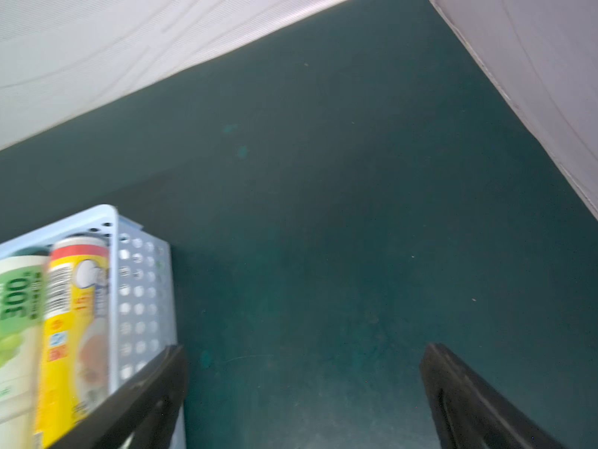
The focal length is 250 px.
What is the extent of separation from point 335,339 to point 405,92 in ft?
0.920

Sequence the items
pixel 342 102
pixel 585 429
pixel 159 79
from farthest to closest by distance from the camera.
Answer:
pixel 159 79 → pixel 342 102 → pixel 585 429

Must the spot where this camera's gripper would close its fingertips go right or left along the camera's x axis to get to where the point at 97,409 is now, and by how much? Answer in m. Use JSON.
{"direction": "left", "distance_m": 0.057}

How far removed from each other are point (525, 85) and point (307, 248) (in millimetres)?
296

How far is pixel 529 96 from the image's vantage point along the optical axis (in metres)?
0.281

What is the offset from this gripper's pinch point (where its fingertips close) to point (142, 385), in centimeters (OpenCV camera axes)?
(-5.0, -0.5, -2.0)

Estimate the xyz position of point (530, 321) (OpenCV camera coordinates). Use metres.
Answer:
(0.199, 0.078, 0.221)

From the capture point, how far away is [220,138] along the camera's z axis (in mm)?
335

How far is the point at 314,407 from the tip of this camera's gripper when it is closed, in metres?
0.165

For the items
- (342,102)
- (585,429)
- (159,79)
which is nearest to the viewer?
(585,429)

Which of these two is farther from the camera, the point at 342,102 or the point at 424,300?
the point at 342,102

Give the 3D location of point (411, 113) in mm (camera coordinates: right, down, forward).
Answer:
(134, -124, 302)

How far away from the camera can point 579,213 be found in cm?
24.1

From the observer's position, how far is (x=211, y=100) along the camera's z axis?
0.360 metres

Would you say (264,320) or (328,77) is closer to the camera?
(264,320)

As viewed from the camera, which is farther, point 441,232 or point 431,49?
point 431,49

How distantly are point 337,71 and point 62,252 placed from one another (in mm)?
365

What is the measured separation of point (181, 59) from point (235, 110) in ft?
0.436

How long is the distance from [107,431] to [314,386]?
7.87 inches

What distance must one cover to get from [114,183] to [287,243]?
26.0cm

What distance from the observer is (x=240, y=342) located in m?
0.251

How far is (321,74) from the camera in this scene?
0.342 meters

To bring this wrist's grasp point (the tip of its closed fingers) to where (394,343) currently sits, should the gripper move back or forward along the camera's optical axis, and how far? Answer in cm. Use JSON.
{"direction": "forward", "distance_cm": 13.6}

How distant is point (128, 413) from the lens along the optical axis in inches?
2.69

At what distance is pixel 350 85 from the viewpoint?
0.329m

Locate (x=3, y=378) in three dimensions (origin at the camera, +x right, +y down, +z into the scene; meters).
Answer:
(-0.226, 0.110, 0.189)

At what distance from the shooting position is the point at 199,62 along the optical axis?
0.389m
